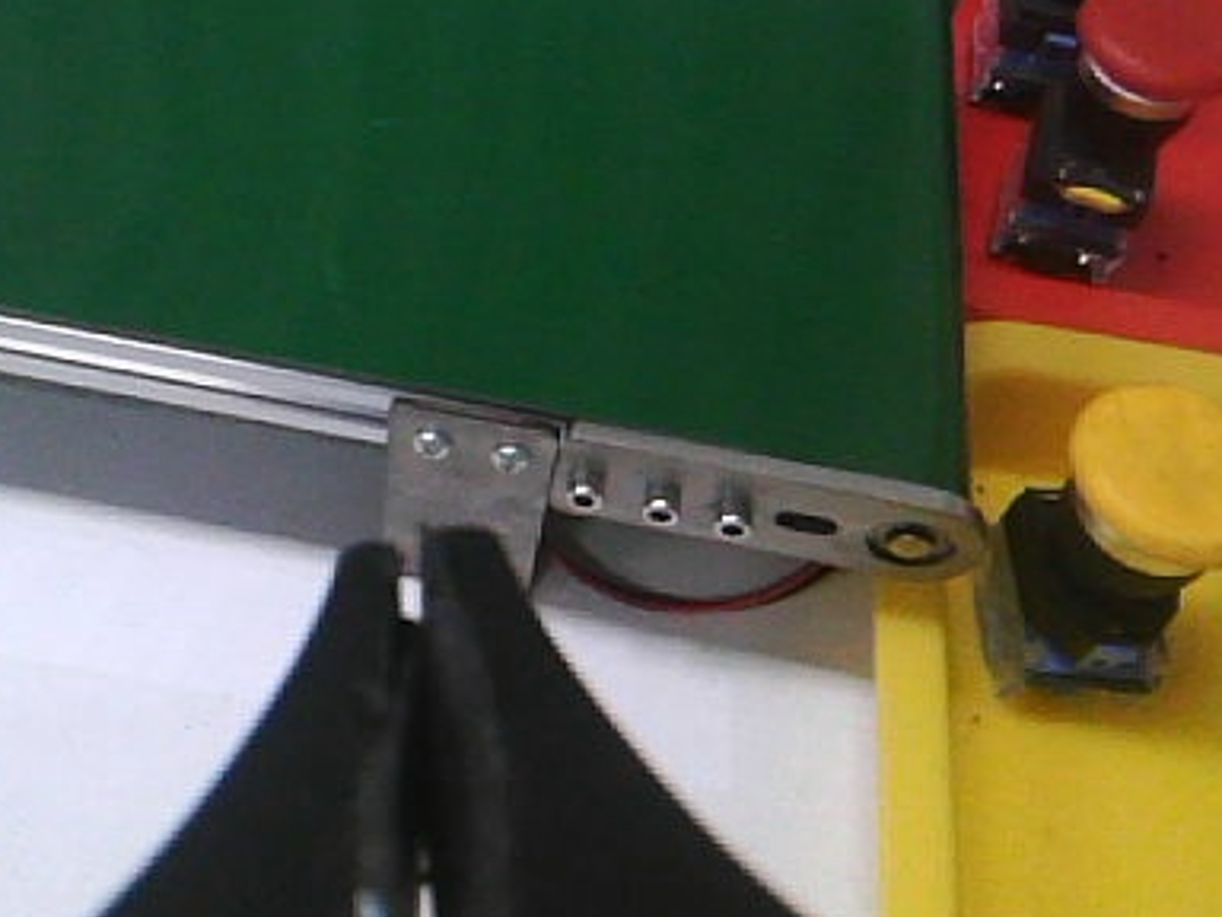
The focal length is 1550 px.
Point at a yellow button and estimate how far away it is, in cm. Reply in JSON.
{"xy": [1182, 485], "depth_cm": 28.5}
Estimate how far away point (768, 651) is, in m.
0.345
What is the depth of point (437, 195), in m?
0.333
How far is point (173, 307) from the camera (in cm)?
31.1
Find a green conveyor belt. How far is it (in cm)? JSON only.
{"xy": [402, 135], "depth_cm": 34.3}
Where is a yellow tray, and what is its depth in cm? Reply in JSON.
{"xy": [1194, 858], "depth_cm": 31.7}
